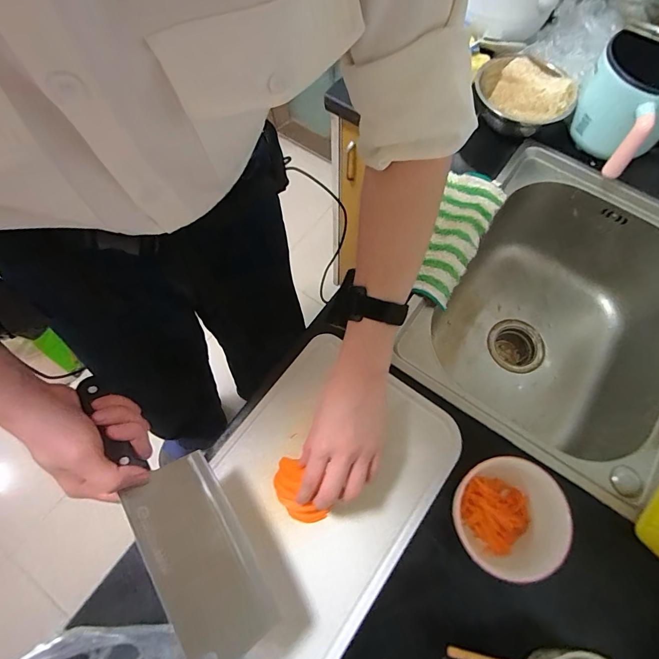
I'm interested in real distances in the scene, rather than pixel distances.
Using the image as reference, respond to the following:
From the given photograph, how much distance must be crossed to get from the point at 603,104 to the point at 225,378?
40.95 inches

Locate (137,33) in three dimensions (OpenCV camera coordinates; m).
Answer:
(-0.096, -0.150, 0.201)

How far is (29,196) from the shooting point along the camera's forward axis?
0.846 feet

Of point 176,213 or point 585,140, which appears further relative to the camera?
point 585,140

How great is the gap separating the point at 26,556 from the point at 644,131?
1.754 m

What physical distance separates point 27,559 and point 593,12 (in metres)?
1.891

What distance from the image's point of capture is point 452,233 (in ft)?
1.854

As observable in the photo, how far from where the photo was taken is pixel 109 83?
0.692 ft

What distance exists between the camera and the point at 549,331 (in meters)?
0.734

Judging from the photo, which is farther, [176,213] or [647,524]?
[647,524]

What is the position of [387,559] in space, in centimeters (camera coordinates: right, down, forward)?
(6.7, 25.9, 40.6)

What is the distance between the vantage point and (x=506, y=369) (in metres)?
0.702

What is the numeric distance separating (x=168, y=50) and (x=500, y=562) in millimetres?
517

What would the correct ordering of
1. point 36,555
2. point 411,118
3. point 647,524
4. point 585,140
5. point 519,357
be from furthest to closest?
1. point 36,555
2. point 519,357
3. point 585,140
4. point 647,524
5. point 411,118

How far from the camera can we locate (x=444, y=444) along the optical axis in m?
0.450

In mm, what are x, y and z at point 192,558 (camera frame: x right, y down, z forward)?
(-119, 202, 327)

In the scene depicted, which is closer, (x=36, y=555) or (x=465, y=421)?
(x=465, y=421)

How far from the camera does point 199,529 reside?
343mm

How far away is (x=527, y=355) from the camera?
739mm

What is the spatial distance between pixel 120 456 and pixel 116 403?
50 mm

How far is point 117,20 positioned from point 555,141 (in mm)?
730

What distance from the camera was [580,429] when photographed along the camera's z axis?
599mm

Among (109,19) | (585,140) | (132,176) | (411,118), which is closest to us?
(109,19)
